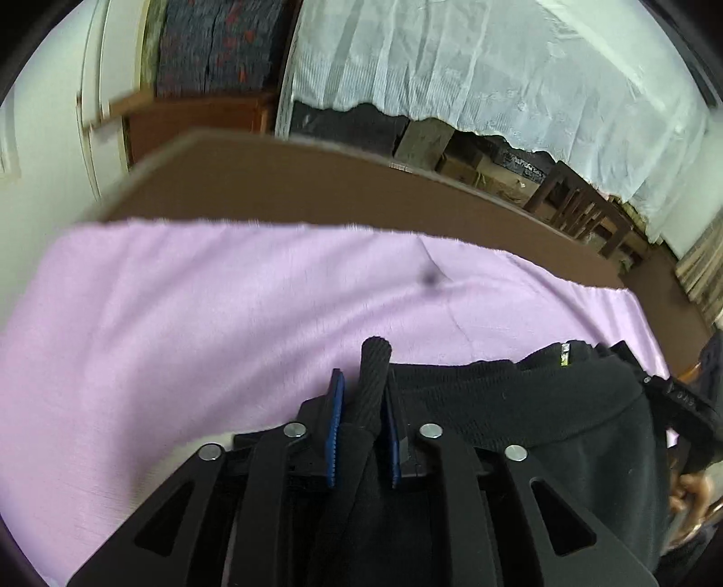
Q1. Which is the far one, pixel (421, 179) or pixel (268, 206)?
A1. Pixel (421, 179).

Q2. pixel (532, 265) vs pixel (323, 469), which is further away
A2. Looks like pixel (532, 265).

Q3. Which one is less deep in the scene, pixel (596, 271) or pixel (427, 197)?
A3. Looks like pixel (427, 197).

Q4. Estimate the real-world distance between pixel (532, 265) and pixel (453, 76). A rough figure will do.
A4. I get 69 cm.

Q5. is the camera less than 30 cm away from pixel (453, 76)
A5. no

